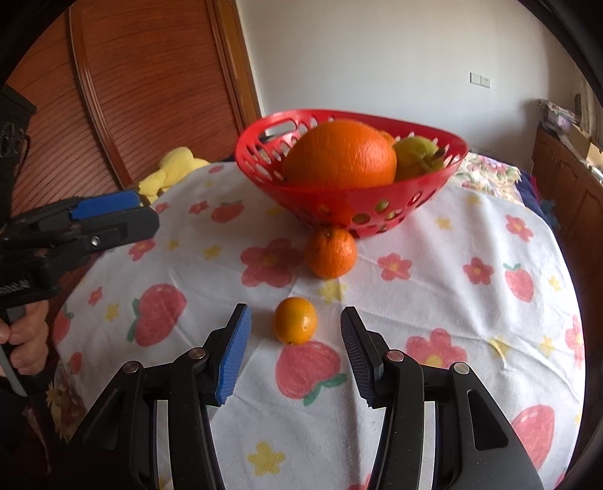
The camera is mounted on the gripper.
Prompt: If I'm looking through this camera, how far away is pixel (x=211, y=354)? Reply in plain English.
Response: The camera is separated from pixel (x=211, y=354) by 0.077 m.

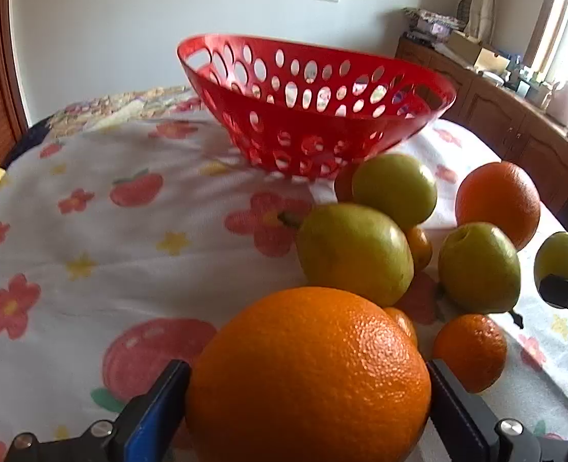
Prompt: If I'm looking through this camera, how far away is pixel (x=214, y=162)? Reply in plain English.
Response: The camera is separated from pixel (x=214, y=162) by 0.285 m.

